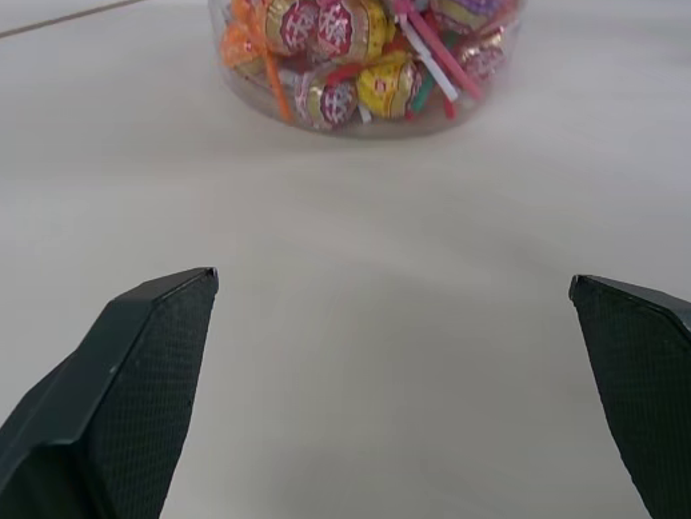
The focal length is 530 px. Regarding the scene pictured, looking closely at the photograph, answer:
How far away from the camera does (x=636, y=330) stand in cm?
7.9

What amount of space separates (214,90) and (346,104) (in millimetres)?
75

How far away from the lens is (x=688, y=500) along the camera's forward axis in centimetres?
6.6

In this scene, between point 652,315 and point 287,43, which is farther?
point 287,43

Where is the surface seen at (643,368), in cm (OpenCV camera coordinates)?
(4.4, 1.6, 7.7)

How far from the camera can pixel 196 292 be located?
90 millimetres

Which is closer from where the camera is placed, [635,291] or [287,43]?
[635,291]

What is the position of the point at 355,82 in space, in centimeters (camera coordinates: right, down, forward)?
(0.4, -6.9, 20.3)

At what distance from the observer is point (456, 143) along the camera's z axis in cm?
22.0

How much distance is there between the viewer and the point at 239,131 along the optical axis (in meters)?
0.227

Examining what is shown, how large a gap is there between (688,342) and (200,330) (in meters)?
0.075

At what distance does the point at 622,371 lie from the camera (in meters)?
0.083

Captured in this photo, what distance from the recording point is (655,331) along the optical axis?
0.243 ft

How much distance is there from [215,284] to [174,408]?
0.090 ft

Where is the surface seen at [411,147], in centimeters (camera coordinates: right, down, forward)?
(2.8, -4.7, 21.9)

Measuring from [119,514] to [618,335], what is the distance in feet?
0.253

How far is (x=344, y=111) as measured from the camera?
0.688 feet

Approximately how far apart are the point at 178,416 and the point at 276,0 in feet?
0.523

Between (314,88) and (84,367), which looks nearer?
(84,367)

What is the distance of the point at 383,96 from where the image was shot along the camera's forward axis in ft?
0.665

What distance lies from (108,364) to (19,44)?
0.277 m
